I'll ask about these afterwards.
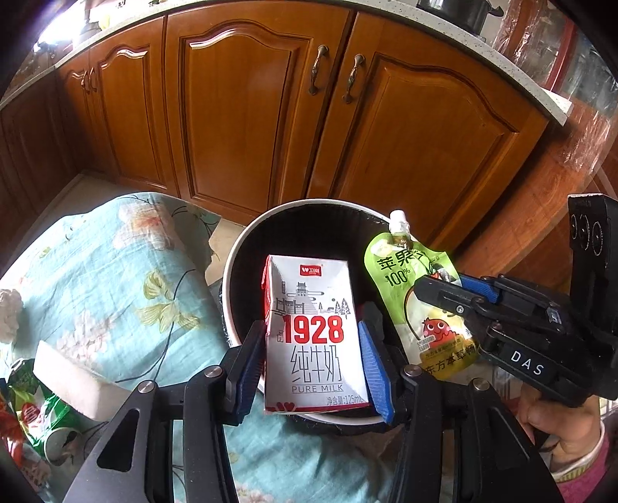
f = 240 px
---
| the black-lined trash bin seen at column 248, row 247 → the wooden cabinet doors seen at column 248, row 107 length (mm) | 440 |
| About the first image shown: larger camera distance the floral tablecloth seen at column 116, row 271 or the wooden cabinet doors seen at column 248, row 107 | wooden cabinet doors |
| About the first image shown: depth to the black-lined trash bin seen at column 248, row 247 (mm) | 179 |
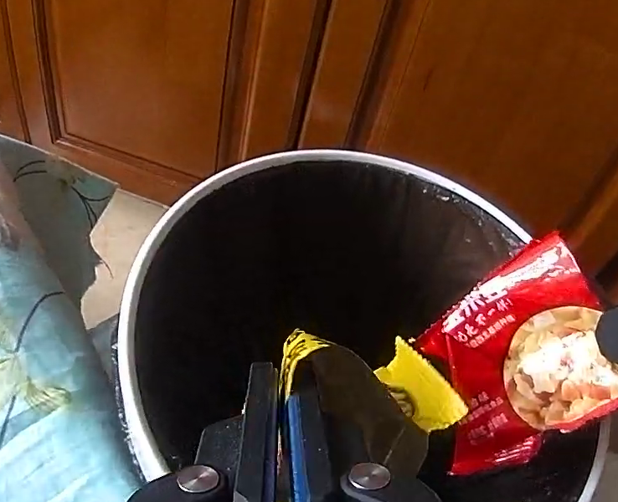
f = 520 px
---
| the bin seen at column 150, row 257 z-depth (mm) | 176 |
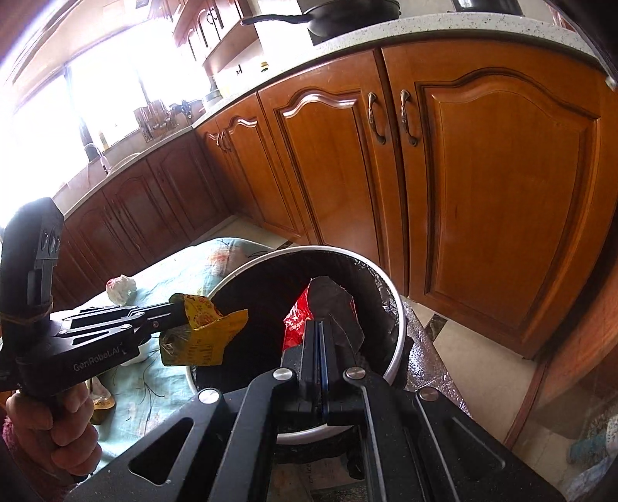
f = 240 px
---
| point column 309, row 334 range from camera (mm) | 110 |
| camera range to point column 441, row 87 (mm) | 269 |
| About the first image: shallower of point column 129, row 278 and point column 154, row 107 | point column 129, row 278 |
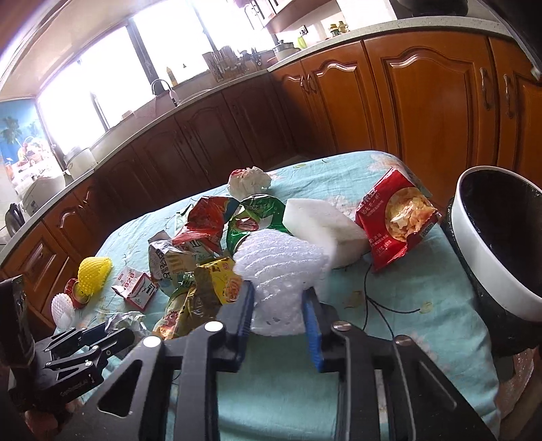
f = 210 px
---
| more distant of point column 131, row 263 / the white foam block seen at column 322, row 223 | point column 131, row 263 |
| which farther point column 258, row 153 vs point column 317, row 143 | point column 258, row 153 |
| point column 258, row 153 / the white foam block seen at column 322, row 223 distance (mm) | 1391 |
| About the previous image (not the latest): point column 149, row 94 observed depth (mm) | 1277 |
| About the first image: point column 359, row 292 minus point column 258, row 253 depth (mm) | 92 |
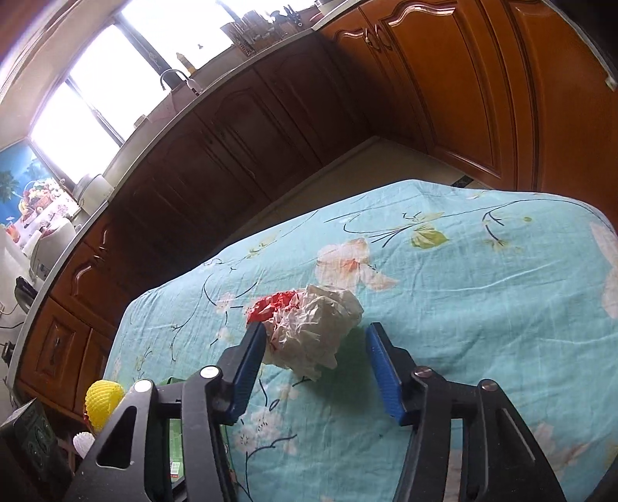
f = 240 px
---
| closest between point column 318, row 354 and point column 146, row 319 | point column 318, row 354 |
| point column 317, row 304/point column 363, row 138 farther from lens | point column 363, row 138 |
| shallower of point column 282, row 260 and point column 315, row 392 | point column 315, row 392 |
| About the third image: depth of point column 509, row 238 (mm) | 344 |
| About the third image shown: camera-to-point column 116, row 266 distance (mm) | 1160 |
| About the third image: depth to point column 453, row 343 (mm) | 560 |
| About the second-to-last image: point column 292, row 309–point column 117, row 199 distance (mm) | 1605 |
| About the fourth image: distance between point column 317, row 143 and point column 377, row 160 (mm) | 1008 |
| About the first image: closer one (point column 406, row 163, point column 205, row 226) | point column 205, row 226 |
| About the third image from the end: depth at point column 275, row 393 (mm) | 71 |
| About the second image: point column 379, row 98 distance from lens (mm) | 559 |
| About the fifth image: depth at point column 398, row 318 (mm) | 131 |
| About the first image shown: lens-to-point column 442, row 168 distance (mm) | 440 |
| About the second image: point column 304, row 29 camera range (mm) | 510 |
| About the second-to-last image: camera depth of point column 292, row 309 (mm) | 108 |
